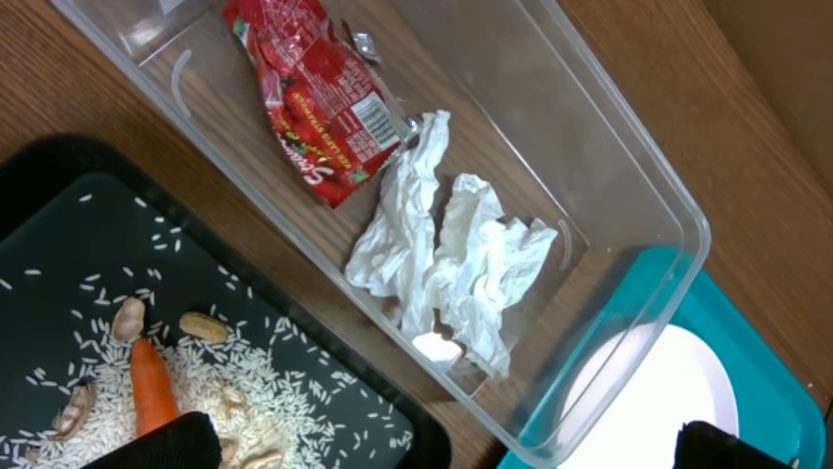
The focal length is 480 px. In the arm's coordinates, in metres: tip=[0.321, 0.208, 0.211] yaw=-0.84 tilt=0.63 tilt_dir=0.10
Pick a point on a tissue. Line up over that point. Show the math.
Tissue: at (392, 258)
Spot straight below the gripper: (305, 337)
Offset right in the picture ≈ 0.048 m
Offset up in the picture ≈ 0.049 m
Picture right, in the arm's axes = (cos(yaw), sin(yaw)) = (cos(-0.84), sin(-0.84)) = (0.667, -0.745)
Picture up, in the arm's axes = (-sin(yaw), cos(yaw)) = (0.745, 0.667)
Move = offset right × picture right + offset up × picture up = 0.048 × (0.667, -0.745) + 0.049 × (0.745, 0.667) = (0.069, -0.003) m
New position = tip + move = (0.321, 0.208) + (0.069, -0.003) = (0.390, 0.205) m
Length of the move = √(0.069² + (-0.003)²) = 0.069 m
Lined up before the move (within 0.02 m)? 0.069 ≥ 0.02, so no
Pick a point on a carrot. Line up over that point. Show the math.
Carrot: at (154, 401)
Spot straight below the gripper: (305, 337)
Offset right in the picture ≈ -0.078 m
Offset up in the picture ≈ -0.028 m
Picture right, in the arm's axes = (cos(yaw), sin(yaw)) = (cos(-0.84), sin(-0.84)) = (0.667, -0.745)
Picture up, in the arm's axes = (-sin(yaw), cos(yaw)) = (0.745, 0.667)
Move = offset right × picture right + offset up × picture up = -0.078 × (0.667, -0.745) + (-0.028) × (0.745, 0.667) = (-0.073, 0.039) m
New position = tip + move = (0.321, 0.208) + (-0.073, 0.039) = (0.248, 0.247) m
Length of the move = √((-0.073)² + 0.039²) = 0.083 m
Lined up before the move (within 0.02 m)? 0.083 ≥ 0.02, so no
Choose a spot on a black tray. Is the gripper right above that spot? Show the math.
Black tray: at (36, 227)
Spot straight below the gripper: (305, 337)
Offset right in the picture ≈ -0.136 m
Offset up in the picture ≈ 0.060 m
Picture right, in the arm's axes = (cos(yaw), sin(yaw)) = (cos(-0.84), sin(-0.84)) = (0.667, -0.745)
Picture up, in the arm's axes = (-sin(yaw), cos(yaw)) = (0.745, 0.667)
Move = offset right × picture right + offset up × picture up = -0.136 × (0.667, -0.745) + 0.060 × (0.745, 0.667) = (-0.046, 0.141) m
New position = tip + move = (0.321, 0.208) + (-0.046, 0.141) = (0.275, 0.349) m
Length of the move = √((-0.046)² + 0.141²) = 0.148 m
Lined up (within 0.02 m)? 0.148 ≥ 0.02, so no
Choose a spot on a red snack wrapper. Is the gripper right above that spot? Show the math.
Red snack wrapper: at (338, 131)
Spot straight below the gripper: (305, 337)
Offset right in the picture ≈ 0.013 m
Offset up in the picture ≈ 0.120 m
Picture right, in the arm's axes = (cos(yaw), sin(yaw)) = (cos(-0.84), sin(-0.84)) = (0.667, -0.745)
Picture up, in the arm's axes = (-sin(yaw), cos(yaw)) = (0.745, 0.667)
Move = offset right × picture right + offset up × picture up = 0.013 × (0.667, -0.745) + 0.120 × (0.745, 0.667) = (0.098, 0.070) m
New position = tip + move = (0.321, 0.208) + (0.098, 0.070) = (0.419, 0.278) m
Length of the move = √(0.098² + 0.070²) = 0.120 m
Lined up (within 0.02 m)? 0.120 ≥ 0.02, so no
